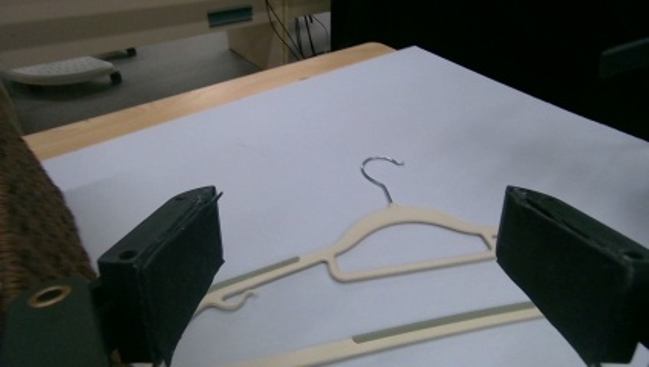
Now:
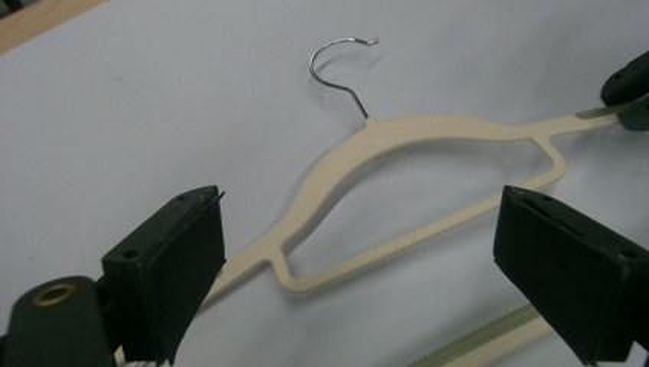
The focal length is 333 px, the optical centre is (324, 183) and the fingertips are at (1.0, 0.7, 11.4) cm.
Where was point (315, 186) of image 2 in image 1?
[357, 231]
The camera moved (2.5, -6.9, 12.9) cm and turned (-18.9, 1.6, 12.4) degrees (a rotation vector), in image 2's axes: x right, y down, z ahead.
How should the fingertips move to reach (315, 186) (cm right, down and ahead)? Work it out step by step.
Same point in image 1: (357, 231)
Lens distortion: small
Corrected for the turn = (357, 231) rotated by (18.9, -1.6, -12.4) degrees = (346, 114)
Disparity in y = 114 − 186 = -72 px
Pixels from centre = 114 − 183 = -69 px
Depth = (focal length × move down − pixels from centre × move ahead) ÷ disparity = (333 × (-6.9) − (-69) × 12.9) ÷ (-72) = (-2297.7 − (-890.1)) ÷ (-72) = -1407.6 ÷ (-72) = 19.5 cm
Right of the camera = (x − centre x) × depth ÷ focal length = (315 − 324) × 19.5 ÷ 333 = -0.5 cm
Down from the camera = (y − centre y) × depth ÷ focal length = (186 − 183) × 19.5 ÷ 333 = 0.2 cm
Offset = (right, down, depth) − fingertips = (-0.5, 0.2, 19.5) − (1.0, 0.7, 11.4) = (-1.5, -0.5, 8.1) cm
Would the fingertips close on that exact spot? no
